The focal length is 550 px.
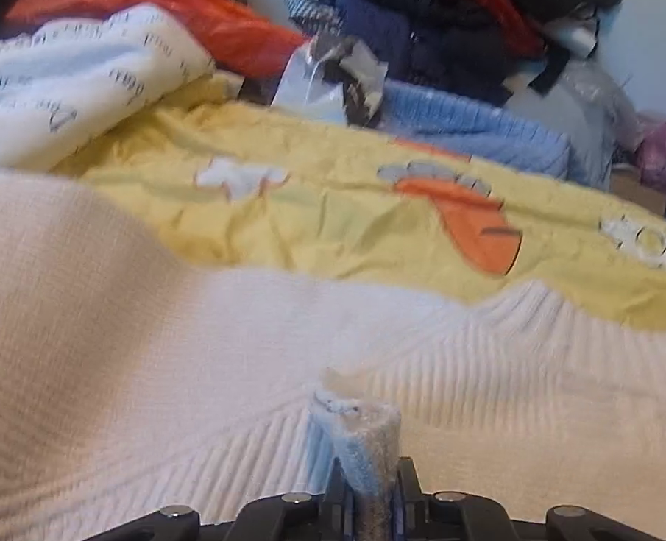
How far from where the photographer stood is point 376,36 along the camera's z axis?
1.315m

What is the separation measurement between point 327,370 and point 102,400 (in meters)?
0.089

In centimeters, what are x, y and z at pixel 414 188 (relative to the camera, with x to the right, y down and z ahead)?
(6.1, -6.3, 41.4)

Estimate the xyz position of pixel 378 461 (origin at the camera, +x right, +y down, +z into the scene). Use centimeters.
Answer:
(1.0, 4.4, 12.2)

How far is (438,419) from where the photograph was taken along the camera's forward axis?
214 mm

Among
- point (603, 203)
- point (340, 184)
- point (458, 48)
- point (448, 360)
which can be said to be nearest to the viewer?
point (448, 360)

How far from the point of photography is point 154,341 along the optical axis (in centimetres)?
22.0

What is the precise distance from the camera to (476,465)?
0.642 feet

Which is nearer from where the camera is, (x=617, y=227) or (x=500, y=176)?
(x=617, y=227)

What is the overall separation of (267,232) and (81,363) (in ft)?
0.500

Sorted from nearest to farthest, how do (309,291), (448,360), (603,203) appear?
1. (448,360)
2. (309,291)
3. (603,203)

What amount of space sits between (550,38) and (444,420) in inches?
62.90

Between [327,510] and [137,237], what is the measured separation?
17.3 centimetres

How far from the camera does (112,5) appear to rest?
0.601 m

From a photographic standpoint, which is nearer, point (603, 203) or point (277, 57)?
point (603, 203)

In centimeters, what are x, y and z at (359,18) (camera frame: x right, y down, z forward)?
(6.0, -66.7, 134.3)

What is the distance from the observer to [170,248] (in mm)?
274

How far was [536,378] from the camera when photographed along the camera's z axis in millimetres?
241

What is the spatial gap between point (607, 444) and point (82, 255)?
9.30 inches

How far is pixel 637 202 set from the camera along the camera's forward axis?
1.547 metres

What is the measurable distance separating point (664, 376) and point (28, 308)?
0.297m

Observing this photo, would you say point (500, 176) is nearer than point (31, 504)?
No

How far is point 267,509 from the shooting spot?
0.303 feet
